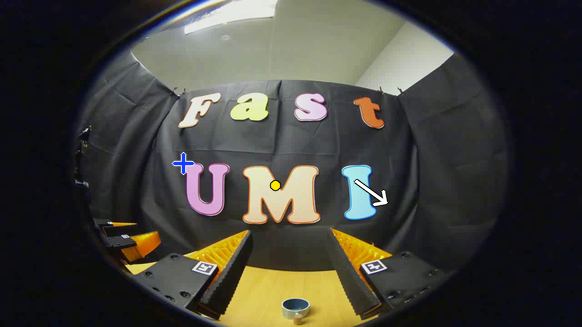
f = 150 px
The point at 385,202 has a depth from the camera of 595 mm.
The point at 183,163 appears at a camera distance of 596 mm.
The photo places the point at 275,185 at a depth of 652 mm.
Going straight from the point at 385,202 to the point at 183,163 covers 1047 mm.
